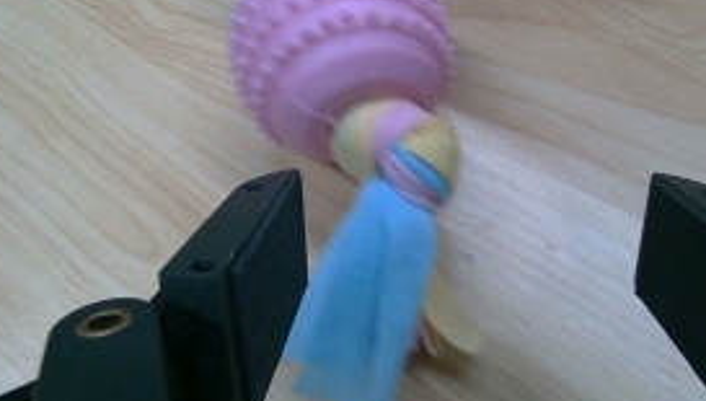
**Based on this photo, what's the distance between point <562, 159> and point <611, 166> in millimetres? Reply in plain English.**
Point <562, 159> and point <611, 166> sit about 14 mm from each other.

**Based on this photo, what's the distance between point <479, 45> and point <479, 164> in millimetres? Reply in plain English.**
Point <479, 45> and point <479, 164> sit about 43 mm from each other.

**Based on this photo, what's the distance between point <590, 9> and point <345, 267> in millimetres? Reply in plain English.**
Point <590, 9> and point <345, 267> sit about 127 mm from each other.

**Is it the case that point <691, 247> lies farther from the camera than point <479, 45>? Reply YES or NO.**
NO

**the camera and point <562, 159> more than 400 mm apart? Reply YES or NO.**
NO

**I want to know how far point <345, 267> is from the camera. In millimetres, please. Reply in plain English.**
The camera is separated from point <345, 267> by 120 mm.

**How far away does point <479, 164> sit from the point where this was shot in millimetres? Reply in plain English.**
Point <479, 164> is at a depth of 162 mm.

